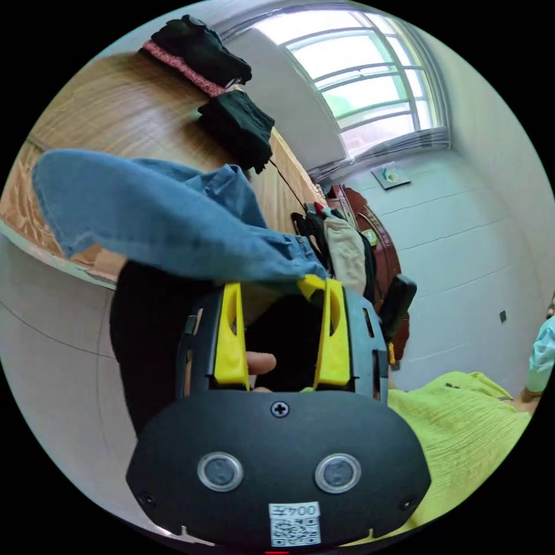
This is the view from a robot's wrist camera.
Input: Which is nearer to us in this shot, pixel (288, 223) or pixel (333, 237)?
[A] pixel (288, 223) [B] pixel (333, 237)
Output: [A] pixel (288, 223)
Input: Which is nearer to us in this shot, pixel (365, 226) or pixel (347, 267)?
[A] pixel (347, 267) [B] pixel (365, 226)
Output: [A] pixel (347, 267)
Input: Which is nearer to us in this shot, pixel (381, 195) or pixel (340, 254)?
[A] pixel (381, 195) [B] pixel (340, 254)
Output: [B] pixel (340, 254)
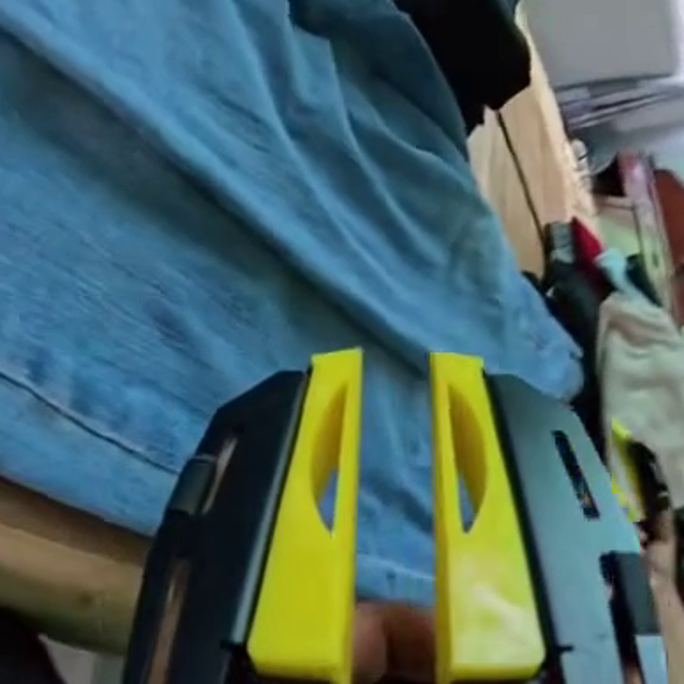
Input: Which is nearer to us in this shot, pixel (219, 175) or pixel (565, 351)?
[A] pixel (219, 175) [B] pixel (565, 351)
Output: [A] pixel (219, 175)
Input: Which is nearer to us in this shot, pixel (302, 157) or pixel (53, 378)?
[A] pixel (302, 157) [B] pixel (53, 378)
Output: [B] pixel (53, 378)
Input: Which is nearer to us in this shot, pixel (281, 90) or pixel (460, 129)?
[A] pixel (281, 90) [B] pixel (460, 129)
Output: [A] pixel (281, 90)
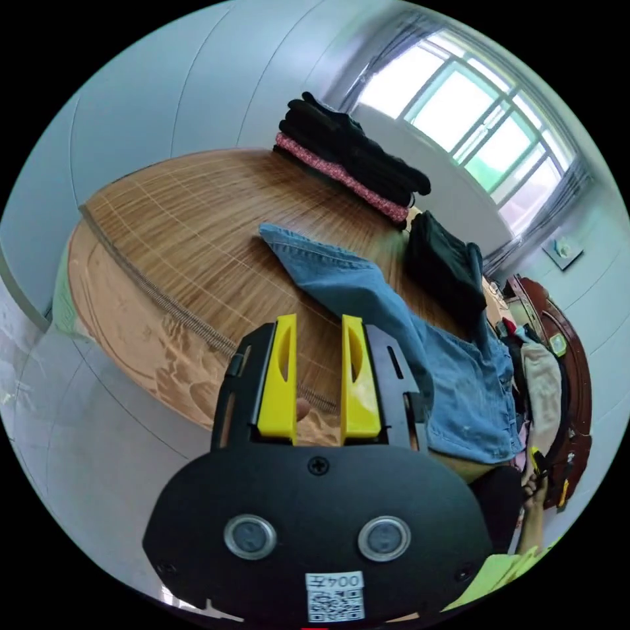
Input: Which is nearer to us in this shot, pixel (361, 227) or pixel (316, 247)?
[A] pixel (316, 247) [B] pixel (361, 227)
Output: [A] pixel (316, 247)
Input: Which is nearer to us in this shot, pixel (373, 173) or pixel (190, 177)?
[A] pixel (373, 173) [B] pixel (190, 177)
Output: [B] pixel (190, 177)
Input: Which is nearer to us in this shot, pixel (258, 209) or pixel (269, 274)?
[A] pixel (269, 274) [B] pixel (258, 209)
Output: [A] pixel (269, 274)
